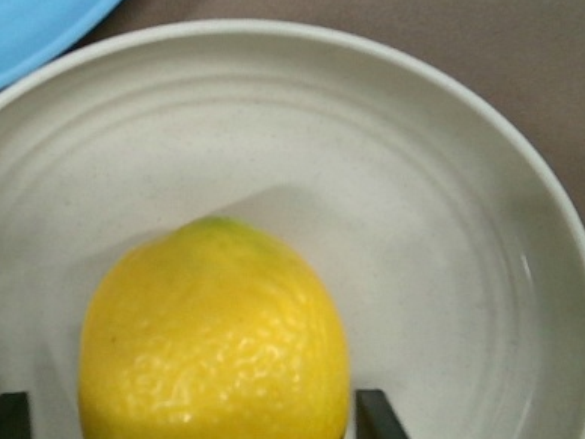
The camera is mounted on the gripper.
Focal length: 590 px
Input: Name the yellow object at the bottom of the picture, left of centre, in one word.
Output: Lemon
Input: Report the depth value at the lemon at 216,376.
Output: approx. 12.1 cm
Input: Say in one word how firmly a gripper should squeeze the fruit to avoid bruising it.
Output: Gently
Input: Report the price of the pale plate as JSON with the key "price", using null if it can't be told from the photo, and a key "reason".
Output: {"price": null, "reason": "The price can't be told from the photo."}
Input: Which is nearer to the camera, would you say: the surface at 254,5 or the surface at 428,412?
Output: the surface at 254,5
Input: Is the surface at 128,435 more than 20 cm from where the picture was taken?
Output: no
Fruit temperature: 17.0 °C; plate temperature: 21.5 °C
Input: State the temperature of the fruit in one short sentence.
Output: The fruit's temperature is 17.0 °C.
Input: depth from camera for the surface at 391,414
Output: approx. 14.0 cm
